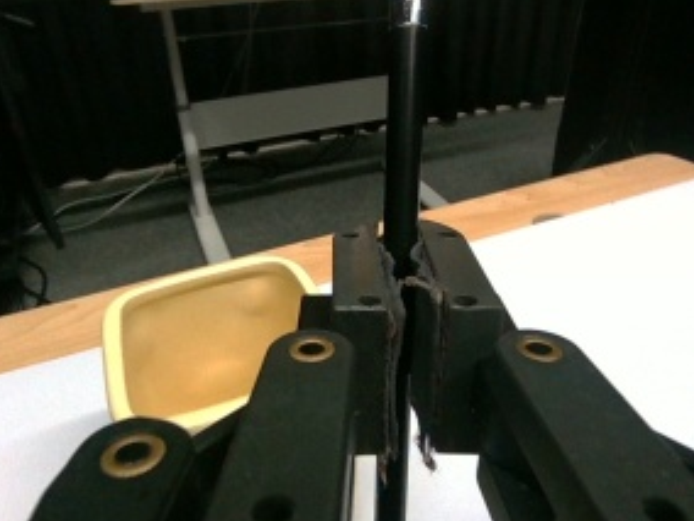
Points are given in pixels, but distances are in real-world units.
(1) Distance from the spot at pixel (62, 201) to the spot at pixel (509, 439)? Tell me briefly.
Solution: roughly 2.16 meters
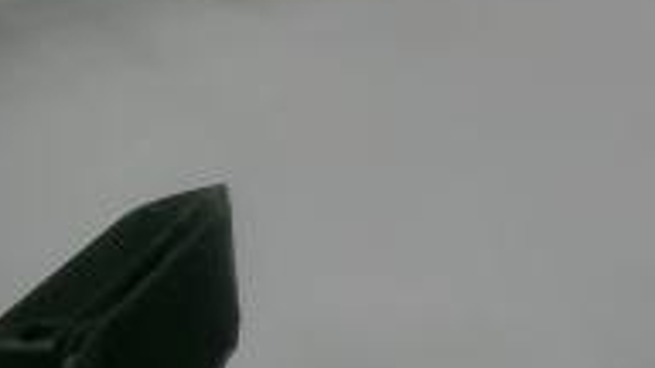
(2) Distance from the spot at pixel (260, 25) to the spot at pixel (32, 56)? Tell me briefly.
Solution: roughly 0.11 meters
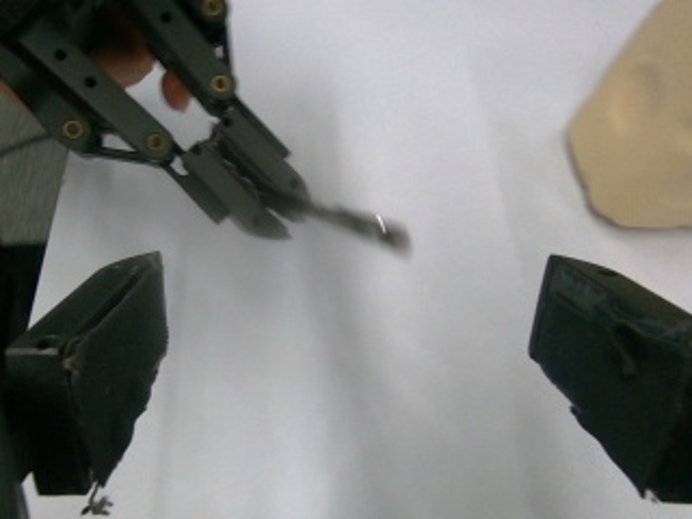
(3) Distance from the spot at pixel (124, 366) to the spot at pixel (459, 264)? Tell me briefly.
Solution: roughly 0.21 meters
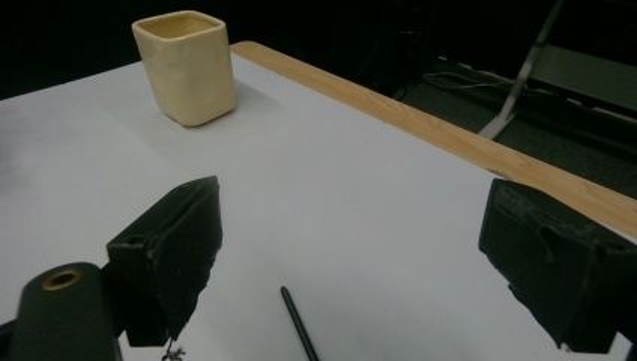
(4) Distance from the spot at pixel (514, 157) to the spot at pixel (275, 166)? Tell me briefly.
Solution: roughly 0.31 meters
